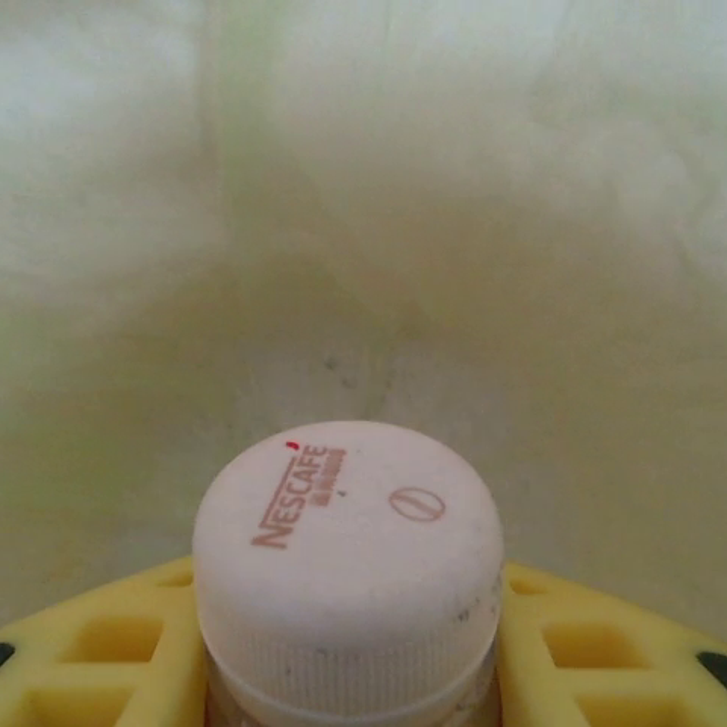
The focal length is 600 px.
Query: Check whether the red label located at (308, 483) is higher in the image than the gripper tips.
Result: Yes.
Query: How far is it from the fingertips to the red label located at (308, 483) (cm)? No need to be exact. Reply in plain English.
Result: Straight-line range from the fingertips to the red label located at (308, 483): 3 centimeters.
